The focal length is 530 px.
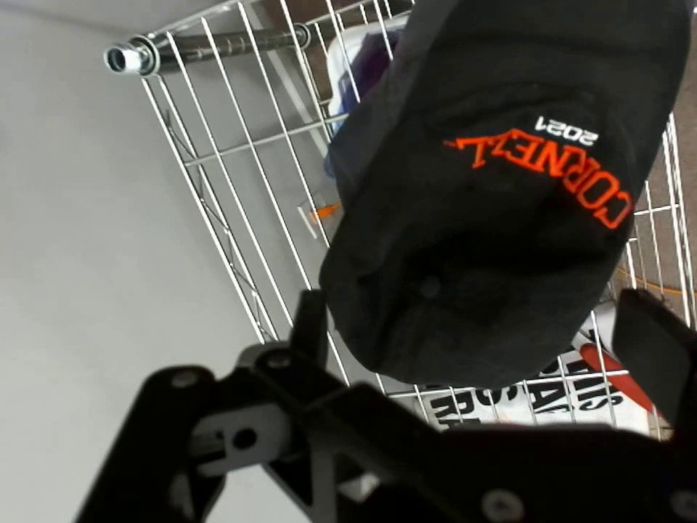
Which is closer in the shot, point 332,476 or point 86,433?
point 332,476

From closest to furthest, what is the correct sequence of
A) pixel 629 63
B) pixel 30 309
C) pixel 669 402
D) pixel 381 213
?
1. pixel 669 402
2. pixel 629 63
3. pixel 381 213
4. pixel 30 309

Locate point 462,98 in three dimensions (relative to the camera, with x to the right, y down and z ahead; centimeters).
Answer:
(5.9, -8.3, 27.0)

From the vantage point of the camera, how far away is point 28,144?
2.167 feet

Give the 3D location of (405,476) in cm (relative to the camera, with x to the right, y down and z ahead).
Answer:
(0.8, 3.1, 7.6)

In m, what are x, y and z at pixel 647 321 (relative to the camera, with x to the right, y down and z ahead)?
(0.079, 0.016, 0.137)

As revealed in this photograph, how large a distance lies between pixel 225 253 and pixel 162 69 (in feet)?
0.504

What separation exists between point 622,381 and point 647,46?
1.687 feet

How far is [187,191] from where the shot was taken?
0.862 meters

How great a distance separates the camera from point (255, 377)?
4.44 inches

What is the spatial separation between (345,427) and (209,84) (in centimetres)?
100.7

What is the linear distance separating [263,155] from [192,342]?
17.49 inches

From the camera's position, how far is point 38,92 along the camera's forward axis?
0.691 m

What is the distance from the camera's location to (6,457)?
0.540 meters

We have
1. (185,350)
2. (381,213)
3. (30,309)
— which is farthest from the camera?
(185,350)

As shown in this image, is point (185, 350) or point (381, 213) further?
point (185, 350)

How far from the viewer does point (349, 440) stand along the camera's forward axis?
0.086m

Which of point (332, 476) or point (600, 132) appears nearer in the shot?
point (332, 476)

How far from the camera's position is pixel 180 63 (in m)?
0.395

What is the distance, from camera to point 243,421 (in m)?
0.114

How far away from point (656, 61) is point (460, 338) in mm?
174

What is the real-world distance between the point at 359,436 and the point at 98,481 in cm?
4.1

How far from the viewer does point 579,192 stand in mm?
266
